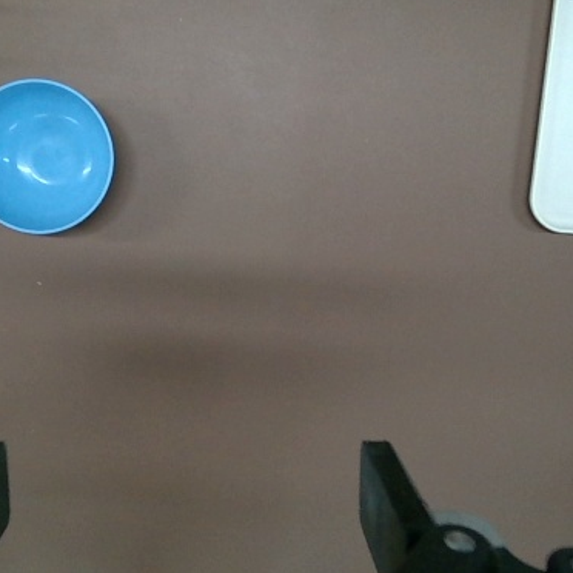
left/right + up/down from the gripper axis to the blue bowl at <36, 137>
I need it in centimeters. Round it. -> It's 16 cm left and 11 cm up.
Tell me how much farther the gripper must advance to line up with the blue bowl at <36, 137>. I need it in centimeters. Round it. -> Roughly 40 cm ahead of the tips.
